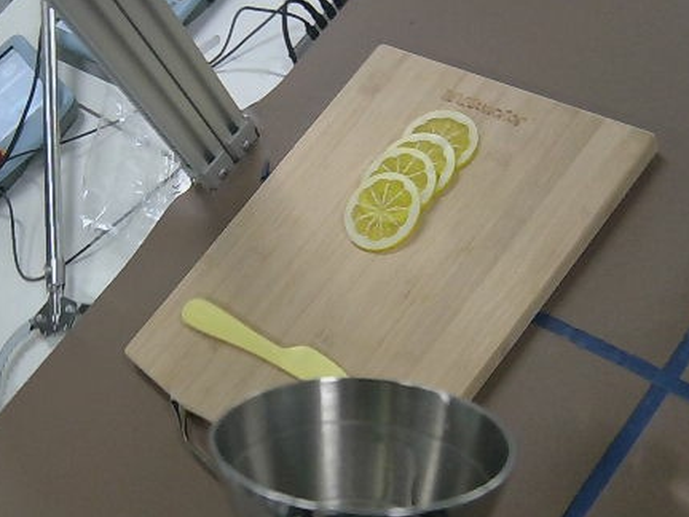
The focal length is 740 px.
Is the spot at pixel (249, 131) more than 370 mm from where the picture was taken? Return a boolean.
True
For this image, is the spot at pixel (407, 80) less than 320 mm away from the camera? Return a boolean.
False
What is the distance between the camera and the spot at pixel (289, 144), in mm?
622 mm
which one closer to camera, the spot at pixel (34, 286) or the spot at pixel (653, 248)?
The spot at pixel (653, 248)
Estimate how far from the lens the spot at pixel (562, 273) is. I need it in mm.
478 mm
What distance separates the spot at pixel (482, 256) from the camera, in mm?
493 mm
